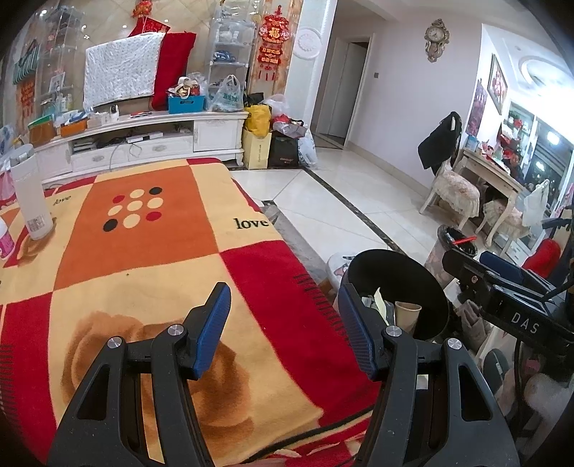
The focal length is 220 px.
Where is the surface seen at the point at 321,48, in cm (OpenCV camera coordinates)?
(39.5, -196.7, 169.5)

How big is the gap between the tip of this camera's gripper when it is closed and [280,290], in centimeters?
13.1

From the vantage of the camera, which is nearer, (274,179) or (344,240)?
(344,240)

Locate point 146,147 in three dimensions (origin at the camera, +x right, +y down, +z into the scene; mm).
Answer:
(-1045, -660, 1350)

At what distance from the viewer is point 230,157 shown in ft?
5.74

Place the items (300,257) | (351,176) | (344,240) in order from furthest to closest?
(351,176), (344,240), (300,257)

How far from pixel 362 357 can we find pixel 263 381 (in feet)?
0.43

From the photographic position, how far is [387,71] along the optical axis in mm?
2177

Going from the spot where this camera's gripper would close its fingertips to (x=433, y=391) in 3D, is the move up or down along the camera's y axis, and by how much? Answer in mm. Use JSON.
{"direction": "down", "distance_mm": 26}

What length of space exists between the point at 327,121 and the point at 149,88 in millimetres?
3251

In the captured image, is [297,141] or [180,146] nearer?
[180,146]

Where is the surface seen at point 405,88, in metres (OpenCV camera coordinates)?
(1.541, -1.862, 2.048)

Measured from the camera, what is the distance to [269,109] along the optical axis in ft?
5.31

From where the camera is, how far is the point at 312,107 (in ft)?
7.09

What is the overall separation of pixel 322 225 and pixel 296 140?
961mm

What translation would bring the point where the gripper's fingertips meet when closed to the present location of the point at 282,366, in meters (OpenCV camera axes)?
(-0.001, 0.088, 0.051)

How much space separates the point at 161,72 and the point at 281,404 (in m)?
2.12

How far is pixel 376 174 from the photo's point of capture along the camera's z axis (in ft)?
8.05

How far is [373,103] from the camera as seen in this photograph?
2.58 metres

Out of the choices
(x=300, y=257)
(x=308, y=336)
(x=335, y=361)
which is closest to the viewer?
(x=335, y=361)

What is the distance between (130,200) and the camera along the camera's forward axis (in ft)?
1.13

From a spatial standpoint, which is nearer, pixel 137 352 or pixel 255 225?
pixel 137 352

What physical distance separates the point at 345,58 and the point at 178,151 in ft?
11.79

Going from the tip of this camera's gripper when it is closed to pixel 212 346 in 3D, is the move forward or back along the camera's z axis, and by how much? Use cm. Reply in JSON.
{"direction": "back", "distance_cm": 4.7}

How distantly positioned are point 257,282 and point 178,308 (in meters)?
0.10

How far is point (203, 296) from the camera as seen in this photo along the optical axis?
0.23 metres

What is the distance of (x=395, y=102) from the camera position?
2.25 meters
